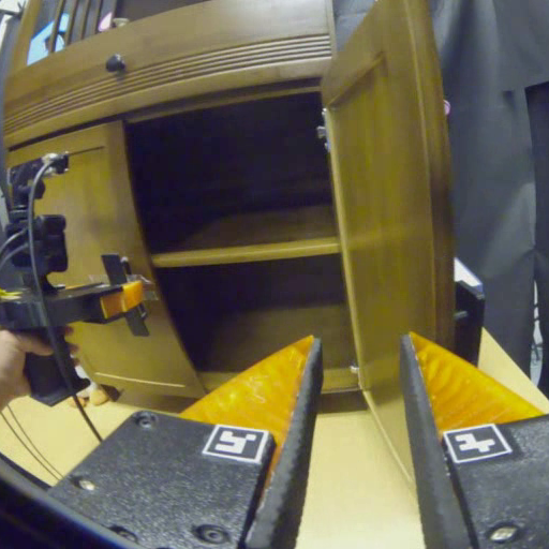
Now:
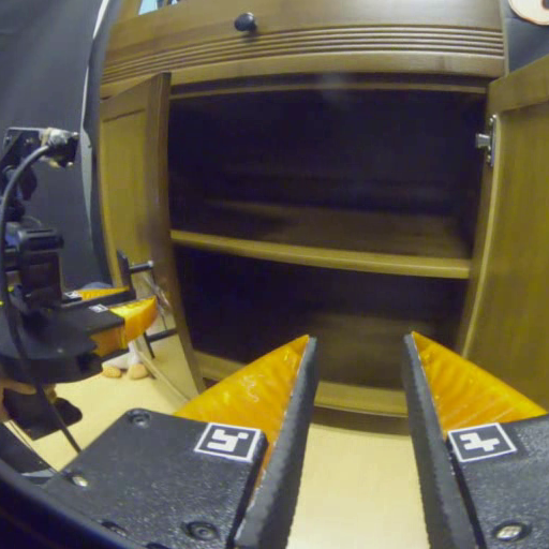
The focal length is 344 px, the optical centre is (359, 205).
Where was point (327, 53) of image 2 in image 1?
[186, 79]
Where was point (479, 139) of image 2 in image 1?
[319, 131]
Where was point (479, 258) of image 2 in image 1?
[339, 233]
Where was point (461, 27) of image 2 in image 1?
[297, 37]
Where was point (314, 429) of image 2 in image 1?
hidden
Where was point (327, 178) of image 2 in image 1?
[218, 188]
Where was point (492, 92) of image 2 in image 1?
[322, 89]
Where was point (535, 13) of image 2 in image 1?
hidden
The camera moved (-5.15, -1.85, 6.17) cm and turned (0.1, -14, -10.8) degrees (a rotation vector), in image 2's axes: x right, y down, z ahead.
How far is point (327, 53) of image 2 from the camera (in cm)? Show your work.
In image 1: (186, 79)
Lens distortion: too large to triangulate
Estimated depth: about 33.8 cm
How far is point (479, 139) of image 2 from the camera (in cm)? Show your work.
In image 1: (319, 131)
Lens distortion: too large to triangulate
Estimated depth: about 32.7 cm
